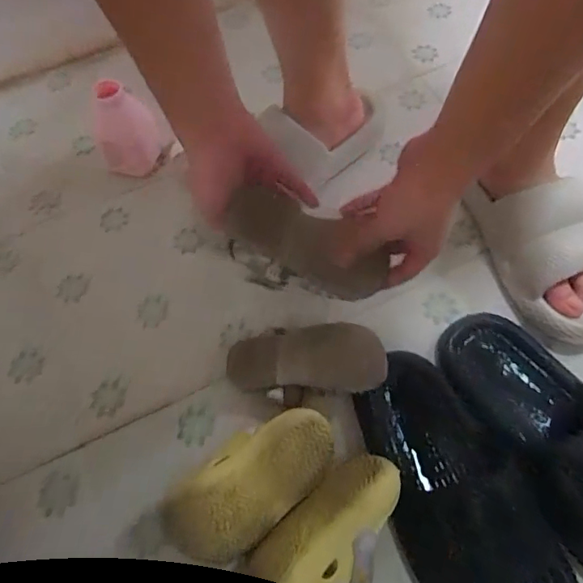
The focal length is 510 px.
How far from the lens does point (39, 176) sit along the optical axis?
0.674 meters

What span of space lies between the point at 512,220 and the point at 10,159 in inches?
25.31

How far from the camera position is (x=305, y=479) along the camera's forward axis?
45.6 centimetres

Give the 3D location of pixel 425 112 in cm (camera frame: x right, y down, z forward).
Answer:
(19.1, -25.4, 72.8)

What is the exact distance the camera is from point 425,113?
72.9 cm

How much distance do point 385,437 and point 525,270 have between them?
24.0 centimetres

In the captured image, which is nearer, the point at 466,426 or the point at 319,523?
the point at 319,523

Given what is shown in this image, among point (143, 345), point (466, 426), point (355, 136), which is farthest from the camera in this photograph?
point (355, 136)

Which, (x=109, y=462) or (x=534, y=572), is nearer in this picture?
(x=534, y=572)

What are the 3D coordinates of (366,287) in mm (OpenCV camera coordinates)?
(72, -4, 490)

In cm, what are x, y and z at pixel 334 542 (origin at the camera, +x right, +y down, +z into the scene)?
(3.4, 20.1, 40.8)

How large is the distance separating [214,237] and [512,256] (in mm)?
350

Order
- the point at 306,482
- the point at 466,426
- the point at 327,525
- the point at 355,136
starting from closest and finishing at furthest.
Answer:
the point at 327,525 < the point at 306,482 < the point at 466,426 < the point at 355,136

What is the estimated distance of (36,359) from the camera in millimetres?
574

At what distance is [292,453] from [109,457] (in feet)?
0.631

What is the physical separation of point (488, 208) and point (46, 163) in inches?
22.28

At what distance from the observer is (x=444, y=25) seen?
31.55 inches

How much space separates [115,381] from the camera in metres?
0.553

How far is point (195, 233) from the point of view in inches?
25.21

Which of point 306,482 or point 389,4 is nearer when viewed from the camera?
point 306,482

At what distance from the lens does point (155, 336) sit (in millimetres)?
578

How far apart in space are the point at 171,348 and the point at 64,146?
1.071 feet

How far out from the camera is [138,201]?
2.171ft
